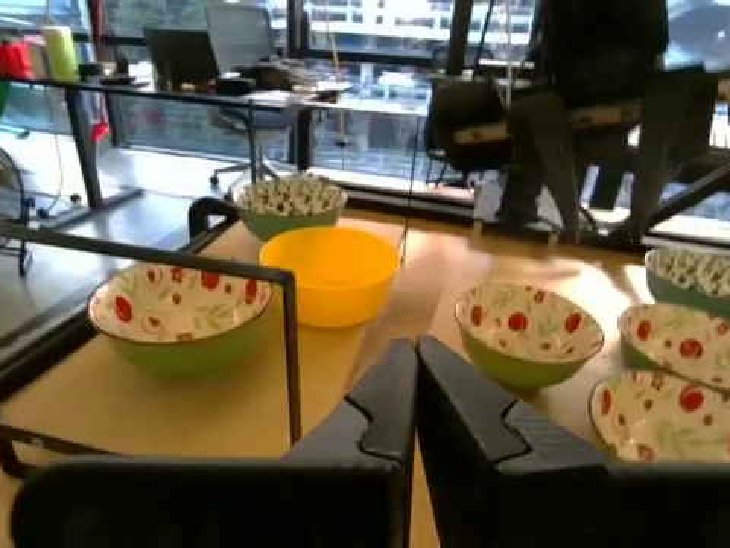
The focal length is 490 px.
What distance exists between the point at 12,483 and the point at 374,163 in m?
3.044

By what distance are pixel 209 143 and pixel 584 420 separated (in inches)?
136.34

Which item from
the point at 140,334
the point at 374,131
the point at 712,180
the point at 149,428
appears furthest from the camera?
the point at 374,131

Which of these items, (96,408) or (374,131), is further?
(374,131)

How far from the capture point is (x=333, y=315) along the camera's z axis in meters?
0.392

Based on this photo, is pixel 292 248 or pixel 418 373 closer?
pixel 418 373

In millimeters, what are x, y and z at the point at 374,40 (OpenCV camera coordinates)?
(59, -1440, 3029)

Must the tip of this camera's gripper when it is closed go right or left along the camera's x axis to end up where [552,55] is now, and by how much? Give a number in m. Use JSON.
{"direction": "right", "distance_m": 0.092}

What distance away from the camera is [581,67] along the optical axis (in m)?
0.257

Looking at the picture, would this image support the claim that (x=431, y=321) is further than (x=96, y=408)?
Yes

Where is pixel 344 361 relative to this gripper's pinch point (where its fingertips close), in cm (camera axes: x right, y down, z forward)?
(-2.5, 4.8, 27.5)

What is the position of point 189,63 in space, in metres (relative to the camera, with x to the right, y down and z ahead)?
(-0.784, -0.939, 2.171)

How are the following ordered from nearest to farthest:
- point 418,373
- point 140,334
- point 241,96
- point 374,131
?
1. point 418,373
2. point 140,334
3. point 241,96
4. point 374,131

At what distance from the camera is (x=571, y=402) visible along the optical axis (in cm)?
40.2

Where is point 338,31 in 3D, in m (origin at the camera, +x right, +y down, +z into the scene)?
(-0.168, -1.518, 3.069)

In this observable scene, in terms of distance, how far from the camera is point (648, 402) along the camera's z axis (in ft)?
1.168

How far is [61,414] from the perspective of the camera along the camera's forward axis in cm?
31.0

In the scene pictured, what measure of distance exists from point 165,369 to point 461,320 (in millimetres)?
246

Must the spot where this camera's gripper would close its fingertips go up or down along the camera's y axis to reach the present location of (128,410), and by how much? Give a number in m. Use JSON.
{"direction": "down", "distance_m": 0.070}

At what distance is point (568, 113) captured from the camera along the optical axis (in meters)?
0.270

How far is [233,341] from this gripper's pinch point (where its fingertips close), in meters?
0.225

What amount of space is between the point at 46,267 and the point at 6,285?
202mm

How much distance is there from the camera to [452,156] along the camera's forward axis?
0.306 metres

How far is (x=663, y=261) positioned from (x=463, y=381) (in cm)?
57.9

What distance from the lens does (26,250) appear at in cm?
224.3

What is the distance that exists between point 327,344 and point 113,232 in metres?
2.583

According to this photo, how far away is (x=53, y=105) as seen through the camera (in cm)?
308.0
